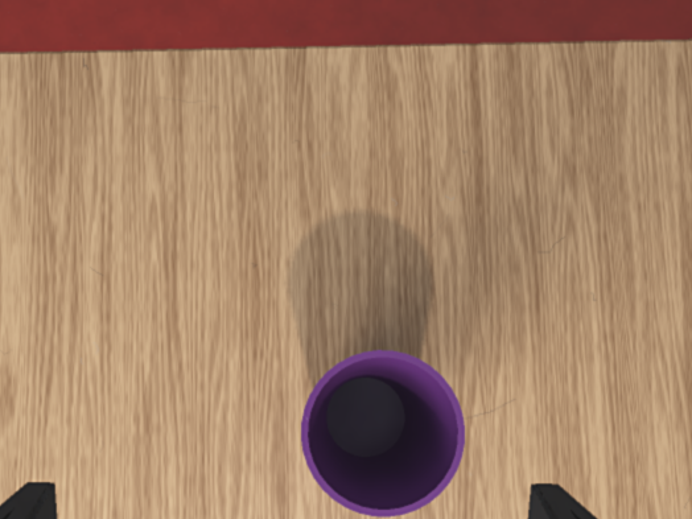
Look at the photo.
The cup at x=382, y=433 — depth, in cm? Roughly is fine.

around 46cm

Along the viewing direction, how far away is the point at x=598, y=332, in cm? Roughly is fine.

around 48cm

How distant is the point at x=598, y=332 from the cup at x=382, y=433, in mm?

around 135mm

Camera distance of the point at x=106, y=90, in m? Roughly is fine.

around 0.48m

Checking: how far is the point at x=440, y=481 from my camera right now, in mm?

around 360mm

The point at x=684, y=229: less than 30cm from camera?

no

